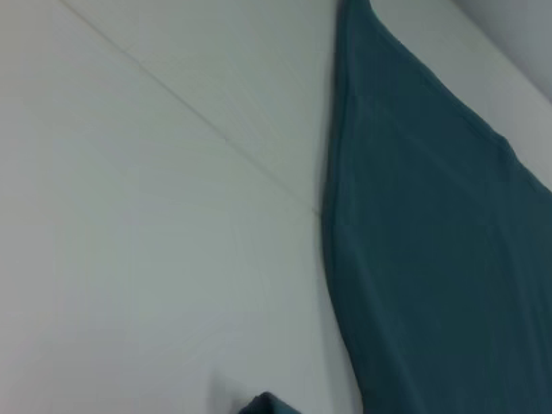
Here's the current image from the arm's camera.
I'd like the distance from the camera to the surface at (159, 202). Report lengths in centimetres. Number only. 29.3
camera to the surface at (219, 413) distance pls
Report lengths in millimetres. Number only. 252
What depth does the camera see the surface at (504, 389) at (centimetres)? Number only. 41.9
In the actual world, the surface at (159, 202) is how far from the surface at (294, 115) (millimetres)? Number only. 152
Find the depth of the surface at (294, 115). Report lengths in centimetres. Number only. 42.9
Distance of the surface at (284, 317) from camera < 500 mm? yep
